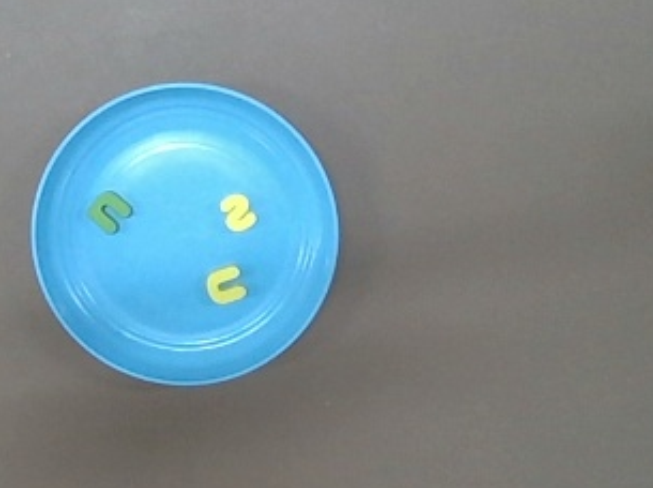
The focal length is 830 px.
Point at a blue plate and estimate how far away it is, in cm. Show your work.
Pixel: (187, 206)
Edges: (33, 234), (337, 234)
Size in the image = 337 - 33 = 304 px
Actual size ≈ 19.6 cm
Distance = focal length * actual size / size in the image = 830 * 19.6 / 304 = 53.5 cm
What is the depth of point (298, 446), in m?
0.583
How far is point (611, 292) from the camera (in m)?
0.571
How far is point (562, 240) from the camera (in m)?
0.565
